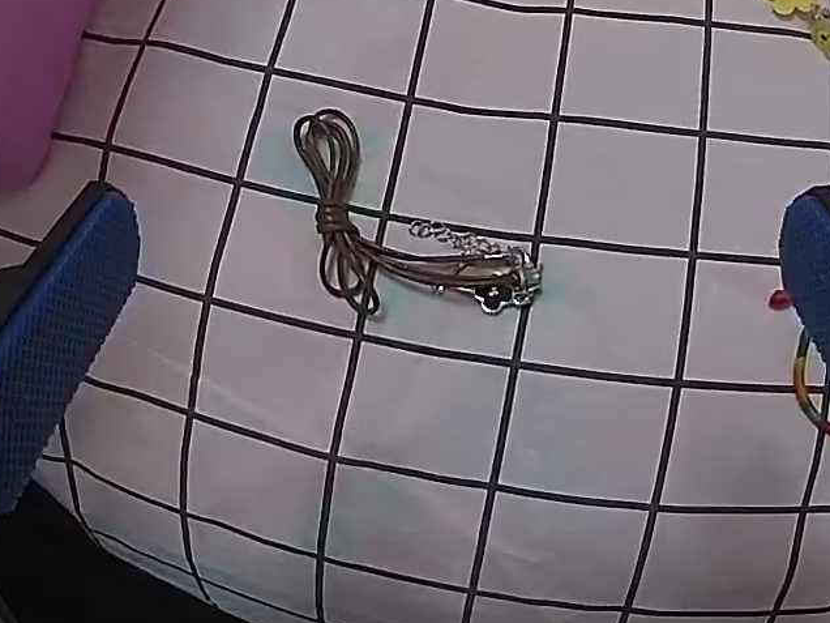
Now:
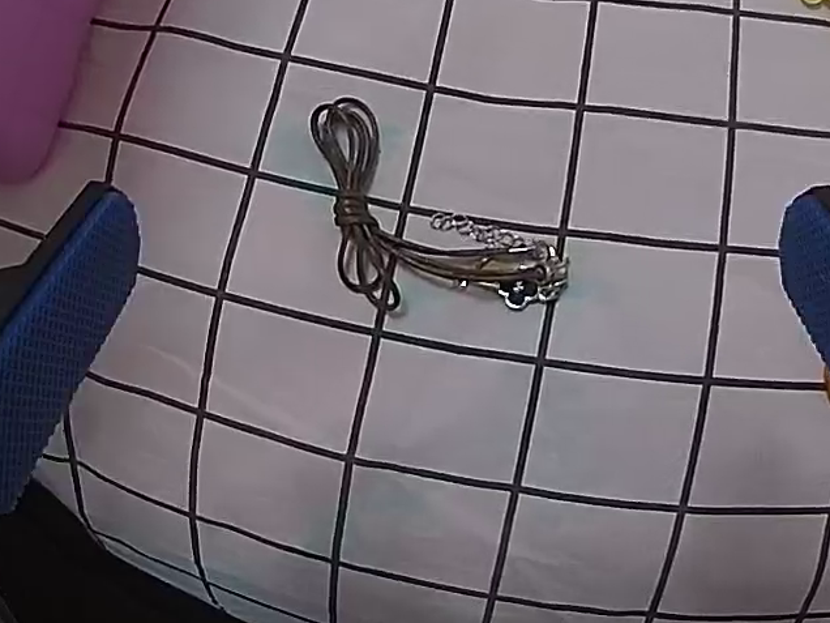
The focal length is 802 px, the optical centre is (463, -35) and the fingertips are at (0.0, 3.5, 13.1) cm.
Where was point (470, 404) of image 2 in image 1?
[448, 405]
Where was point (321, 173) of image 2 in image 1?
[304, 182]
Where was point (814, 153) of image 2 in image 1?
[785, 161]
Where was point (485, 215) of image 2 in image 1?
[462, 223]
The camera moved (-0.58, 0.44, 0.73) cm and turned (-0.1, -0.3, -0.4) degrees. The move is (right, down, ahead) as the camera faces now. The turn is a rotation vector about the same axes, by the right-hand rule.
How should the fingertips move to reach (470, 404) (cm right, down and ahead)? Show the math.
Same point in image 1: (448, 405)
Lens distortion: too large to triangulate
Depth by eye ≈ 20.0 cm
Right of the camera ≈ 0.2 cm
Down from the camera ≈ 12.2 cm
Offset = (right, down, depth) − fingertips = (0.2, 12.2, 20.0) − (0.0, 3.5, 13.1) = (0.2, 8.7, 6.9) cm
Between the fingers? no
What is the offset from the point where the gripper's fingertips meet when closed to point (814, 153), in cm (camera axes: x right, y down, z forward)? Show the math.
Same point in image 1: (785, 161)
Lens distortion: too large to triangulate
Depth by eye ≈ 22.7 cm
Right of the camera ≈ 10.9 cm
Down from the camera ≈ 5.8 cm
Offset = (right, down, depth) − fingertips = (10.9, 5.8, 22.7) − (0.0, 3.5, 13.1) = (10.9, 2.3, 9.6) cm
Between the fingers? no
